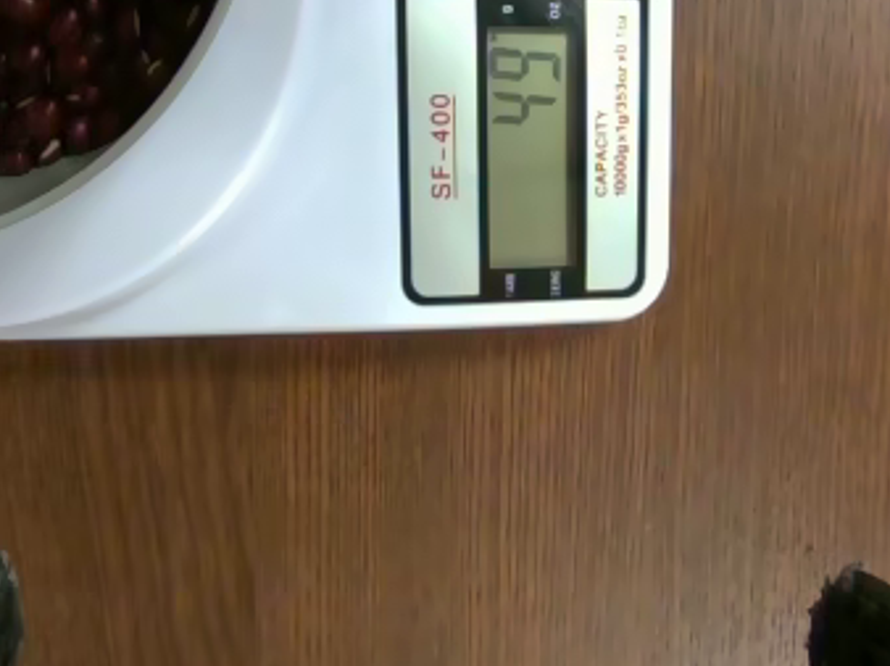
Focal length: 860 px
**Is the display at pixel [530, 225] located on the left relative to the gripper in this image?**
no

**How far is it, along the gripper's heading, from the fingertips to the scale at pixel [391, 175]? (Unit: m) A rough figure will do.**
~0.11 m

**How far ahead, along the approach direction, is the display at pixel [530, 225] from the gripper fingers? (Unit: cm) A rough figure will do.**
~11 cm

